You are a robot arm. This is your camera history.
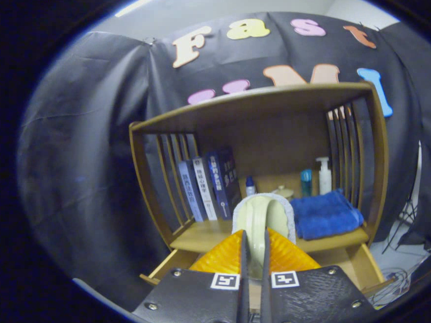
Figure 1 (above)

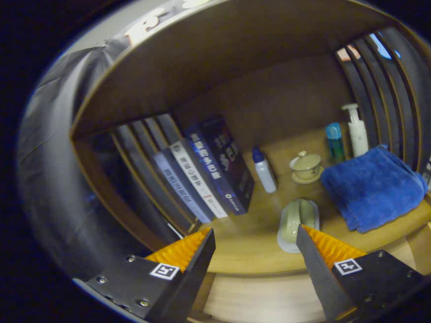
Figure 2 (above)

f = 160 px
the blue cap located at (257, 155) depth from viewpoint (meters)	0.385
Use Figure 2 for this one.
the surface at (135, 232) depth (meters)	0.257
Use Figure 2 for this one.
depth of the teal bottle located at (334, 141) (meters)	0.295
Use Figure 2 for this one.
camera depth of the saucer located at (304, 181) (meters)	0.350
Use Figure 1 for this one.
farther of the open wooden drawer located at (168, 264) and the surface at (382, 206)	open wooden drawer located at (168, 264)
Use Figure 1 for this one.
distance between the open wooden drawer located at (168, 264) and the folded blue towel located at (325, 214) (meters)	0.457
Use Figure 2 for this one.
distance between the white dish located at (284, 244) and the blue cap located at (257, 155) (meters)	0.245
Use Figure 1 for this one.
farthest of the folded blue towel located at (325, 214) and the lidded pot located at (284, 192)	lidded pot
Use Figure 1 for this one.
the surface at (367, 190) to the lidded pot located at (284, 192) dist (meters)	0.450
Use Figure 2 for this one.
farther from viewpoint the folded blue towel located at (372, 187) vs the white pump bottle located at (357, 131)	white pump bottle
